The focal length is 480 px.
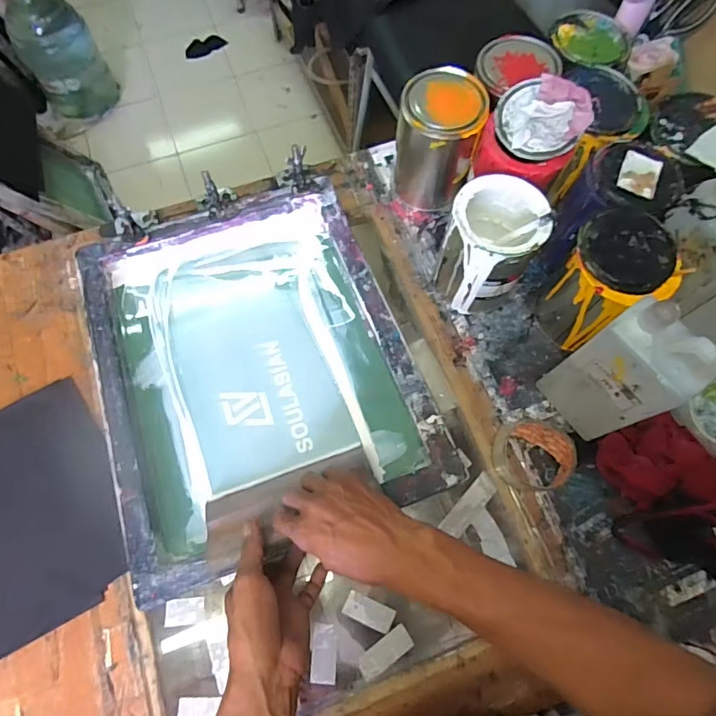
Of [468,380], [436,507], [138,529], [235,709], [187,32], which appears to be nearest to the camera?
[235,709]

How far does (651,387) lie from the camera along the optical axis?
0.440m

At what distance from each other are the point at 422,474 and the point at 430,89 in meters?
0.459

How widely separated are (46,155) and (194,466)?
1.207 metres

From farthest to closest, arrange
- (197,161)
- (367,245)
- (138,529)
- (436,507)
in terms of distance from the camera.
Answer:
(197,161), (367,245), (436,507), (138,529)

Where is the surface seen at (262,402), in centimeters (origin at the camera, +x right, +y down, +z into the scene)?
(-11.6, 5.4, 57.5)

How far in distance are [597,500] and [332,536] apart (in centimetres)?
35.2

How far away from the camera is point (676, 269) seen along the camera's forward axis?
51.0cm

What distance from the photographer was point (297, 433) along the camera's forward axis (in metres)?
0.561

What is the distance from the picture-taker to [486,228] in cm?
63.6

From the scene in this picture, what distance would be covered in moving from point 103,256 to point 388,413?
16.89 inches

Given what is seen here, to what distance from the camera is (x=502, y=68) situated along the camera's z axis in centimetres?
60.3

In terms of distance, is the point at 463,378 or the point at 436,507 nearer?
the point at 436,507

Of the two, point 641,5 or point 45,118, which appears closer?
point 641,5

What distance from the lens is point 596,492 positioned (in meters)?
0.567

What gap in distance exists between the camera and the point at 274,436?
1.838 feet

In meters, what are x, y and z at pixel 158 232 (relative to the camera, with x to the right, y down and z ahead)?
(-0.269, -0.170, 0.642)

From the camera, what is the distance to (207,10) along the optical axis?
1816 mm

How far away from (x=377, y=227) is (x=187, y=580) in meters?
0.503

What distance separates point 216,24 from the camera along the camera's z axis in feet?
5.930

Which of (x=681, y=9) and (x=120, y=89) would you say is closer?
(x=681, y=9)

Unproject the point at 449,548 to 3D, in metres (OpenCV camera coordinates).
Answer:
(0.073, 0.153, 0.380)

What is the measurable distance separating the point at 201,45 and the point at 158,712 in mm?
2058
